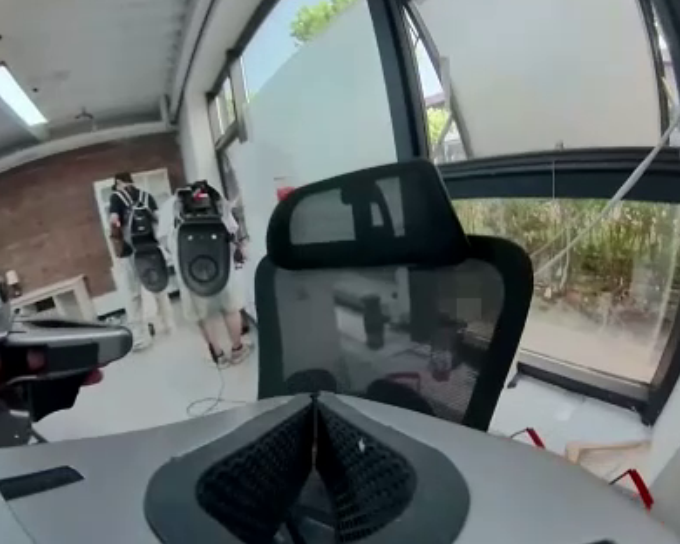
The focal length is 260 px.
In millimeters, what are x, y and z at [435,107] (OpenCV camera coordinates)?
(381, -634, 904)

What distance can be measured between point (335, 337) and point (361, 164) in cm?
96.3

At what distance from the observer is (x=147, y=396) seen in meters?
1.508

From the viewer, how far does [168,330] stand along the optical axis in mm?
2597

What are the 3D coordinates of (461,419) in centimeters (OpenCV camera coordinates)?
(17.9, 21.2, 34.2)

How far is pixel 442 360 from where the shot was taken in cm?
37.4

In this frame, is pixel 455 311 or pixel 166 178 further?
pixel 166 178

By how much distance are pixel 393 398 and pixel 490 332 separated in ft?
0.587

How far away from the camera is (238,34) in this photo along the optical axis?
1622 millimetres

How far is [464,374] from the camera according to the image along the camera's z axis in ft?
1.163

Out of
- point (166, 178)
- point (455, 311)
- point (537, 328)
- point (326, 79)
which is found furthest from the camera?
point (166, 178)

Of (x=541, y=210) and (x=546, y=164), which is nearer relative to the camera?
(x=546, y=164)

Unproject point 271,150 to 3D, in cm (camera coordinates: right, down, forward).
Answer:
(-24.8, -45.0, 89.5)

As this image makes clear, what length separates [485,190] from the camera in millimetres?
769

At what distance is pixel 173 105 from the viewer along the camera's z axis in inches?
107.89

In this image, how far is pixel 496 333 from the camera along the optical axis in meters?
0.341

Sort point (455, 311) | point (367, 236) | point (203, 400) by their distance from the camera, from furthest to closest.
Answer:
1. point (203, 400)
2. point (367, 236)
3. point (455, 311)

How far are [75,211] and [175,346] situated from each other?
8.606 ft

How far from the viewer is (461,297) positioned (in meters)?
0.372

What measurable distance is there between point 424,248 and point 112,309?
4.358 metres

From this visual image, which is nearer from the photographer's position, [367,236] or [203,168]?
[367,236]

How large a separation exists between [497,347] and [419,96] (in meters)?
0.898

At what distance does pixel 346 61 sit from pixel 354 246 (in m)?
1.133
